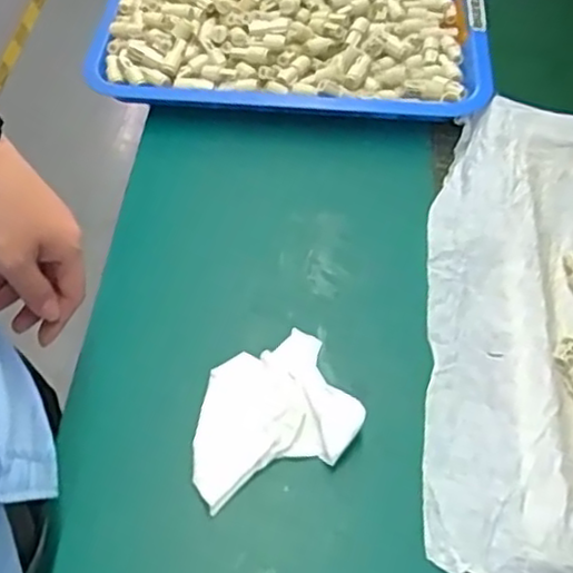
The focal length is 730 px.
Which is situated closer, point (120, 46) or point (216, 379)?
point (216, 379)

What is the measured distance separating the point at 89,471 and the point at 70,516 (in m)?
0.034

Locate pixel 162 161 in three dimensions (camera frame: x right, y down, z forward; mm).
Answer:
(-127, -128, 736)

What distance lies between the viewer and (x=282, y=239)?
2.262ft

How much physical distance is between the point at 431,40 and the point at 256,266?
351mm

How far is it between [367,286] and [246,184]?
162 millimetres

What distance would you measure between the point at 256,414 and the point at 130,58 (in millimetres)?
422

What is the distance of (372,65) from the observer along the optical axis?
0.785 m

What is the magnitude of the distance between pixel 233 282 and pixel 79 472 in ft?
0.668

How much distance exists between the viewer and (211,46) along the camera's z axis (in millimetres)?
785

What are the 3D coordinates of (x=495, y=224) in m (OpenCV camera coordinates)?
(0.184, -0.058, 0.672)

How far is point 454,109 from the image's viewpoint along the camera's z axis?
29.35 inches

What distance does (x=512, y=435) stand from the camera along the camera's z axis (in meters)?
0.589

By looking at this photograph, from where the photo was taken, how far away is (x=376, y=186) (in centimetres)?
73.4

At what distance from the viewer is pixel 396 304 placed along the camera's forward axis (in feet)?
2.154

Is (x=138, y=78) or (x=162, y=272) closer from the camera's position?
(x=162, y=272)

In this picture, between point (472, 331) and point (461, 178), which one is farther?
point (461, 178)

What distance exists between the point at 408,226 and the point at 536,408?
19.4 centimetres

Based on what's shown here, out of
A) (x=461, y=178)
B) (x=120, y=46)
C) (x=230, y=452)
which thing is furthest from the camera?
(x=120, y=46)

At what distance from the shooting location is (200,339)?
63.3 cm

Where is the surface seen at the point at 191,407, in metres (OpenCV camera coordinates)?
(-0.077, 0.095, 0.604)

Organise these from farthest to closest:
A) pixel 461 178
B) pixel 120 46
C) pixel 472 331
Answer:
pixel 120 46
pixel 461 178
pixel 472 331

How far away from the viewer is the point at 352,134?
30.57 inches
